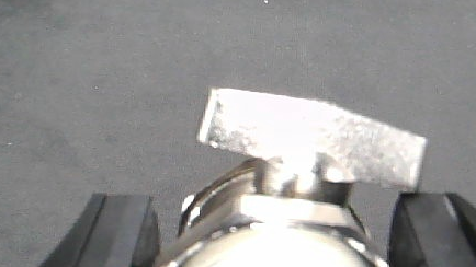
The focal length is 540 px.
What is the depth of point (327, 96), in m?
0.65
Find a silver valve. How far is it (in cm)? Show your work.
Location: (314, 147)
Endpoints: (198, 134), (420, 165)
Size in the image = sqrt((420 - 198)^2 + (165 - 134)^2) = 224 px
Actual size ≈ 4.4 cm
Distance from the camera = focal length * actual size / size in the image = 540 * 4.4 / 224 = 10.6 cm
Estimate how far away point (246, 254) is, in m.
0.09
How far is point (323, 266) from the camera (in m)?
0.08
